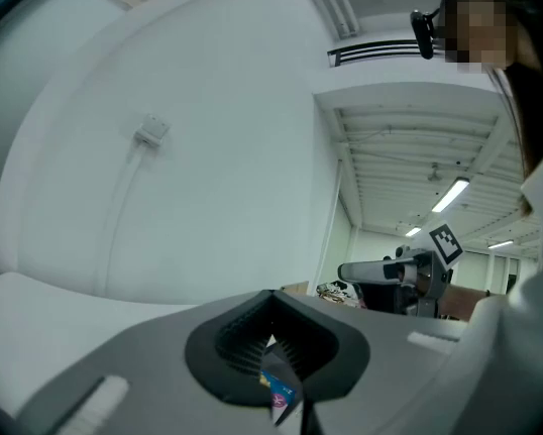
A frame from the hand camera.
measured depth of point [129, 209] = 34.6 centimetres.
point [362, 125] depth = 158.4 centimetres.
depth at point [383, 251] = 461.0 centimetres.
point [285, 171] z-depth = 97.4 centimetres.
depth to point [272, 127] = 80.1 centimetres.
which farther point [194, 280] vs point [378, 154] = Point [378, 154].
